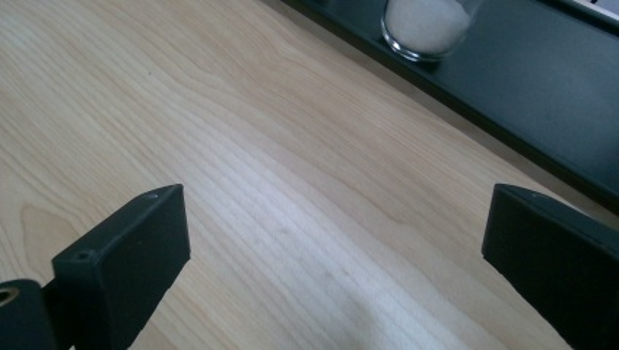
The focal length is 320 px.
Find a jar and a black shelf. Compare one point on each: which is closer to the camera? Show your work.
Jar: pixel (427, 25), depth ≈ 19.9 cm
Black shelf: pixel (555, 80), depth ≈ 23.4 cm
Compare the depths: 19.9 < 23.4
Closer to the camera: jar
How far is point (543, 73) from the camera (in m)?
0.237
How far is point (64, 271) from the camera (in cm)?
5.6
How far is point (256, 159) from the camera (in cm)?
18.6
